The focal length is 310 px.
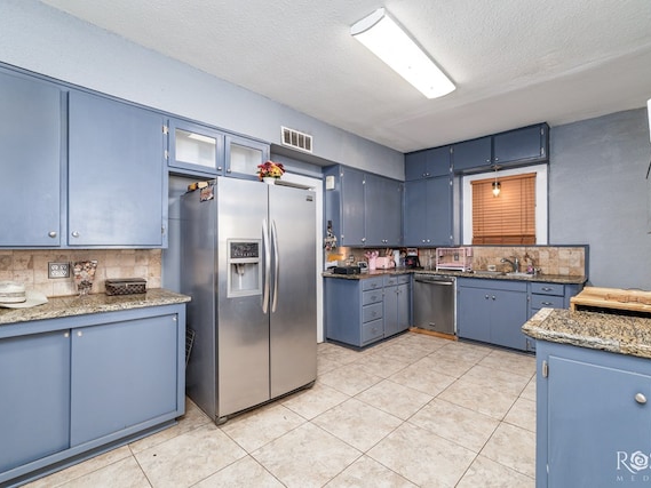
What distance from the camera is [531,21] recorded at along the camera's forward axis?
81.5 inches

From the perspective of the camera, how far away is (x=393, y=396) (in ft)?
8.82

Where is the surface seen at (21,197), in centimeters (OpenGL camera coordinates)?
(-181, 28, -185)

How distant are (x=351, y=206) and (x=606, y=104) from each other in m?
2.97

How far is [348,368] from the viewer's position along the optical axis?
3292mm

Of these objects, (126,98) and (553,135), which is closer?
(126,98)

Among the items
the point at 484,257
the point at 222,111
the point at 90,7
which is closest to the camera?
the point at 90,7

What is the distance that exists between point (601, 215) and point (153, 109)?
15.7 ft

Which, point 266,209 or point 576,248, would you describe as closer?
point 266,209

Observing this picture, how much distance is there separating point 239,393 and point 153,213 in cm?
151

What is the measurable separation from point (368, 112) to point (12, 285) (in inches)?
131

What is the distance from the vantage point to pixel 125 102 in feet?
7.30

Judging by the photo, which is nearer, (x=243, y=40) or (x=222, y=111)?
(x=243, y=40)

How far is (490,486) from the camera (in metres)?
1.69

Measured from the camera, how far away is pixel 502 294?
149 inches

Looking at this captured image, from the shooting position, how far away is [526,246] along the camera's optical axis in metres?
4.16

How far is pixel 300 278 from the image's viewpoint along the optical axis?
2711 millimetres

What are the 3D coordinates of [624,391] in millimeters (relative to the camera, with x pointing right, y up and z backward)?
(1118, -553, -1155)

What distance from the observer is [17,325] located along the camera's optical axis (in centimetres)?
167

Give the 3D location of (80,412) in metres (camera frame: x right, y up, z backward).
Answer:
(-1.47, -1.01, -1.86)

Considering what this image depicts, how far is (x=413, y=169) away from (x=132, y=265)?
411 cm

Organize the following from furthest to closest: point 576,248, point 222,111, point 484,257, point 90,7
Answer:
point 484,257 > point 576,248 > point 222,111 > point 90,7

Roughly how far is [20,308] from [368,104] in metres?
3.24
